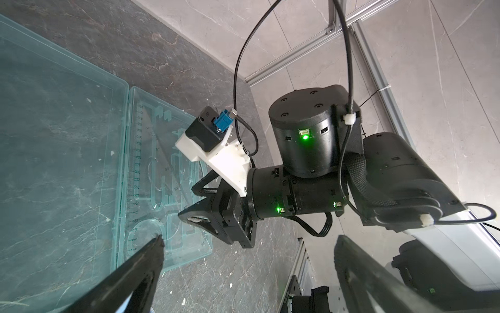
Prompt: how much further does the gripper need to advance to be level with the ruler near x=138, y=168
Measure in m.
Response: 0.151

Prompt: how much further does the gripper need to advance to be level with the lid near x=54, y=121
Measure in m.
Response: 0.119

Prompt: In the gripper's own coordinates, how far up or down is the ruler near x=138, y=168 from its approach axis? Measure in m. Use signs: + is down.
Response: 0.047

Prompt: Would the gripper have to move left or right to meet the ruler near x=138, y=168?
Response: left

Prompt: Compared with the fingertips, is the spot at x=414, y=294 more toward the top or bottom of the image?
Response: bottom

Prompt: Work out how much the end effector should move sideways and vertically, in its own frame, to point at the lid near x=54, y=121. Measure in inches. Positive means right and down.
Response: -8.3, -1.1

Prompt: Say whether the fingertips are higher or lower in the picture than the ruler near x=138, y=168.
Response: lower

